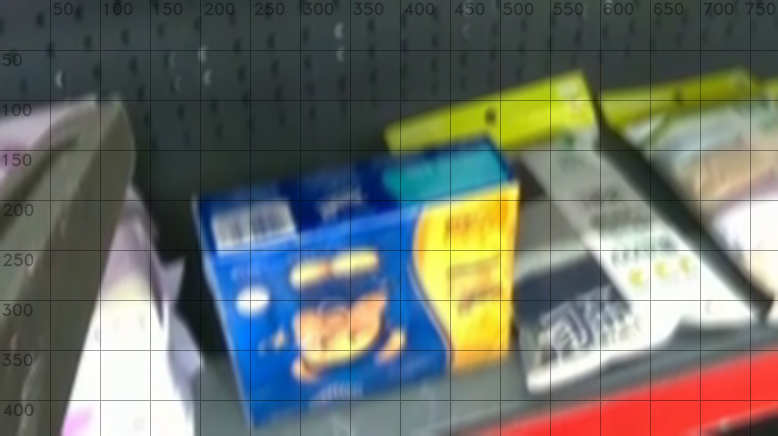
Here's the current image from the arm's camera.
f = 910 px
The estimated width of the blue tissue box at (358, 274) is 156mm.
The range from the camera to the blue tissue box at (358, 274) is 466mm.
